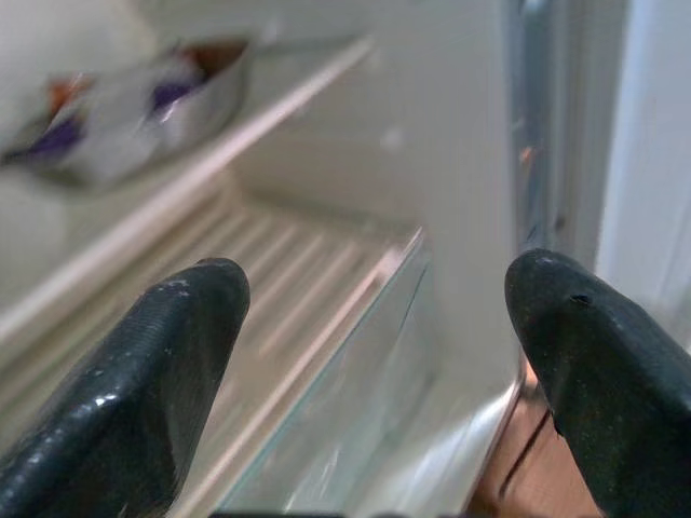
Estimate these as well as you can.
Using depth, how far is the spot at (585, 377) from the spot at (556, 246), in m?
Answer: 0.287 metres.
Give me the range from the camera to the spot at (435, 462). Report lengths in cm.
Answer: 46.1 centimetres.
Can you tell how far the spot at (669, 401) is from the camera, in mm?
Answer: 57 millimetres.
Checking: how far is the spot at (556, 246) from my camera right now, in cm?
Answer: 33.3 centimetres.
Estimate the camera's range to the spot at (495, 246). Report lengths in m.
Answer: 0.364 metres.
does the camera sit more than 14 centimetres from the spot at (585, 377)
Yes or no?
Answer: No.
